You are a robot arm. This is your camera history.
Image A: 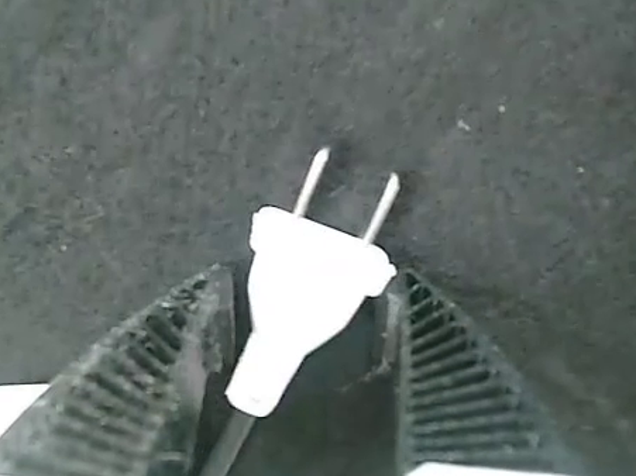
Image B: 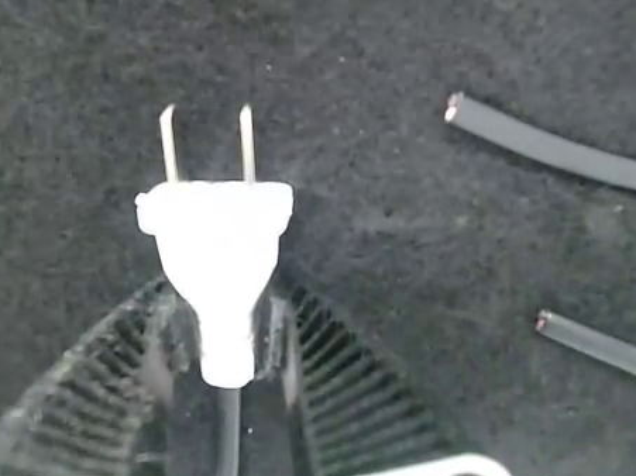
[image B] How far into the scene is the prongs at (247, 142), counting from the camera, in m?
0.105
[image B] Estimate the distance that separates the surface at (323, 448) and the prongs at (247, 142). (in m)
0.049
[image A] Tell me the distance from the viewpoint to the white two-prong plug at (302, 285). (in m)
0.114
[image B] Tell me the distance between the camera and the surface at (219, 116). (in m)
0.104
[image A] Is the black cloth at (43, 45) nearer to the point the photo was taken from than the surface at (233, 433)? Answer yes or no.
Yes
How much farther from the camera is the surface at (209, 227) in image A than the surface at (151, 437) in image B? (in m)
0.023
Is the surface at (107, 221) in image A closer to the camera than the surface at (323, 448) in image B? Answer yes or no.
No
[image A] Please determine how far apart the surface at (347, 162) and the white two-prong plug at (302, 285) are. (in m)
0.023
